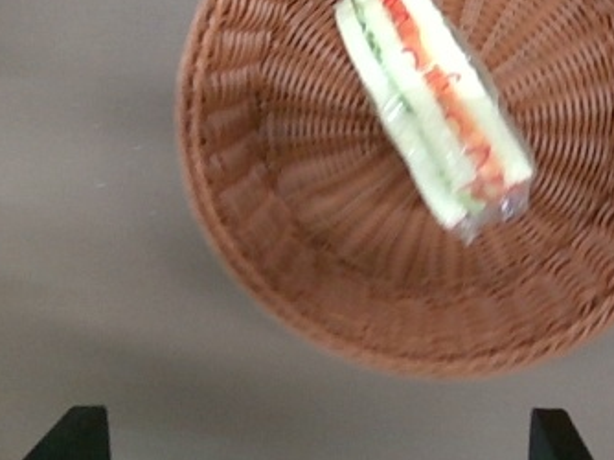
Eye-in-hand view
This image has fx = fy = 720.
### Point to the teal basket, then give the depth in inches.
This photo doesn't show any teal basket.

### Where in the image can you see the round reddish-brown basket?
<247, 162>

